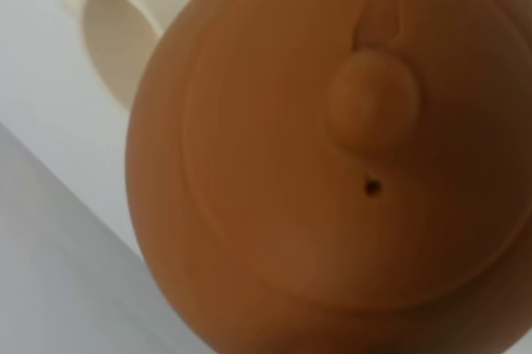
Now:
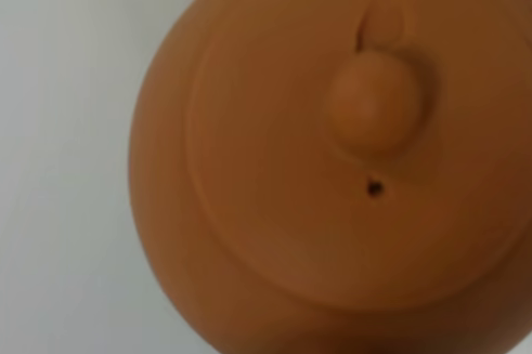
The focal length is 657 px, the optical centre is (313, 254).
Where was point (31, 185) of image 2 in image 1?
out of view
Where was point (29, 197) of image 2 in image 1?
out of view
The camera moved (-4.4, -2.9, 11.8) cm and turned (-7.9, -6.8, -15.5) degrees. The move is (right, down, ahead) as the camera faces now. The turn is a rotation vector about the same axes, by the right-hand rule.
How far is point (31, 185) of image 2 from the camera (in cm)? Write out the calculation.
Match in image 1: out of view, so can't triangulate
Depth by eye ≈ 34.6 cm
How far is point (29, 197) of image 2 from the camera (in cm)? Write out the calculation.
Match in image 1: out of view, so can't triangulate
Depth by eye ≈ 34.7 cm
